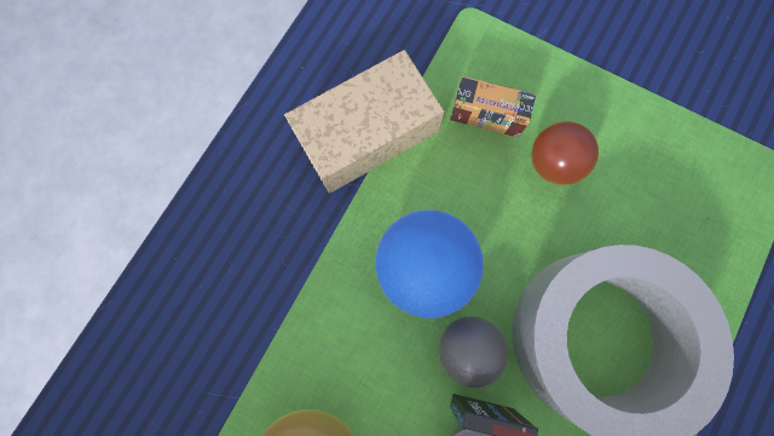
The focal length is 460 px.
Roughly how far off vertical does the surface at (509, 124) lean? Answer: approx. 1°
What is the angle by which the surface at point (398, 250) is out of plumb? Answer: approx. 52°
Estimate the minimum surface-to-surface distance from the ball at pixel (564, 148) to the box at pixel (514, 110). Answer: approx. 0.010 m
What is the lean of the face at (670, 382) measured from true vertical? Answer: approx. 0°
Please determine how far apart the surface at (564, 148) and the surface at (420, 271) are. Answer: approx. 0.125 m
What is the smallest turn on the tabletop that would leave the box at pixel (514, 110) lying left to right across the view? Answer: approx. 15°
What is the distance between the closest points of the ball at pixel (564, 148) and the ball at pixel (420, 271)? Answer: approx. 0.066 m
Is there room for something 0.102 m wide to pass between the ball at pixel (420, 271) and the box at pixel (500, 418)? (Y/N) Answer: N
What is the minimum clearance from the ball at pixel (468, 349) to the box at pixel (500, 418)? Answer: approx. 0.009 m
